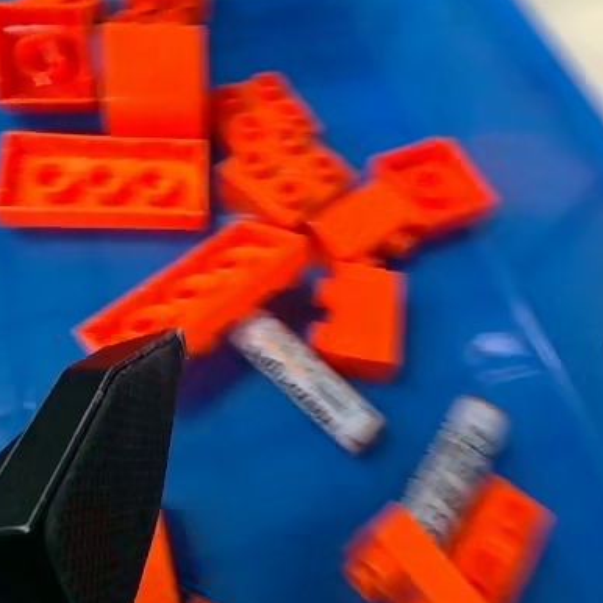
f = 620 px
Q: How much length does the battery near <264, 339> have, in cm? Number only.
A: 4.8
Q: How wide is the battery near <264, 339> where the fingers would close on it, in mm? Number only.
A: 13
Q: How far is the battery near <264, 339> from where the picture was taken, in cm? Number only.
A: 17.1
